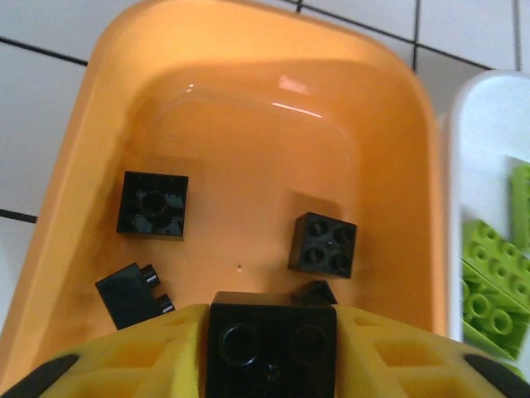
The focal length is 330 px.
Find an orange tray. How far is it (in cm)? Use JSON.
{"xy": [287, 115], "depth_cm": 21.4}
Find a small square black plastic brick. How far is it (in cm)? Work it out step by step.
Location: (153, 198)
Endpoints: (121, 203), (184, 208)
Span in pixels = sqrt((184 - 121)^2 + (208 - 203)^2) = 63 px
Physical span ≈ 3.1 cm
Depth = focal length * physical span / span in pixels = 330 * 3.1 / 63 = 16.2 cm
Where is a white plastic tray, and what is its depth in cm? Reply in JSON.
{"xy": [489, 119], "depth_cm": 21.5}
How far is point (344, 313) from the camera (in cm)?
8.3
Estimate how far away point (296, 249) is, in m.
0.185
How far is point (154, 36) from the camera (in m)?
0.158
